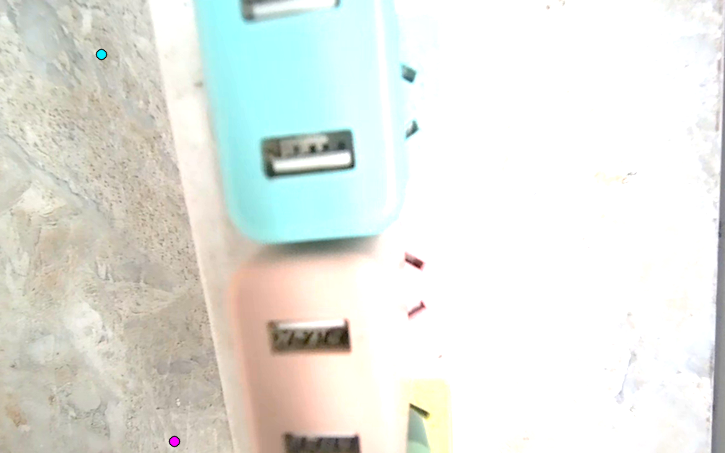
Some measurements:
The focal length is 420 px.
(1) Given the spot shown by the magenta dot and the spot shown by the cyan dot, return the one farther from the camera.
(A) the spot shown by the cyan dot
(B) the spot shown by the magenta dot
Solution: (B)
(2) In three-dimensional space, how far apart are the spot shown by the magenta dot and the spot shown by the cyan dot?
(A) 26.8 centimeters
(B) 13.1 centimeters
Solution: (B)
